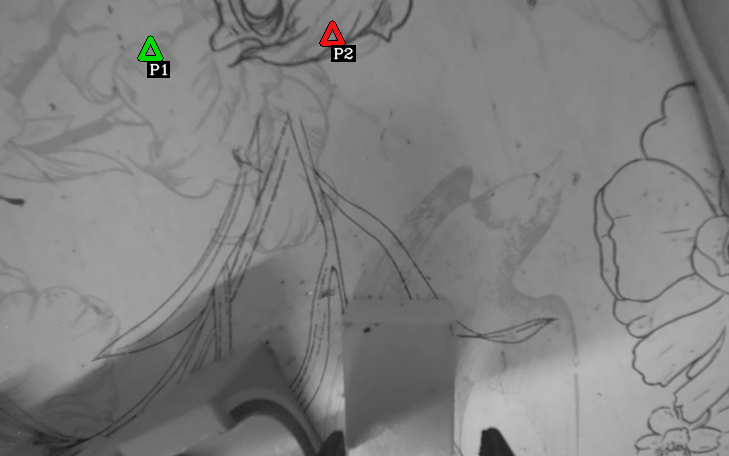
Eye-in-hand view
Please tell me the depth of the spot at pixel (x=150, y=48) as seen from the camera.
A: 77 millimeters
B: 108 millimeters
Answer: B
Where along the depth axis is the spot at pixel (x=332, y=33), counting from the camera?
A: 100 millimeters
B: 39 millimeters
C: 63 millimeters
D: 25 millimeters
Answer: A
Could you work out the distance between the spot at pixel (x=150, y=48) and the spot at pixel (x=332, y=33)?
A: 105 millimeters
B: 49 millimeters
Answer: B
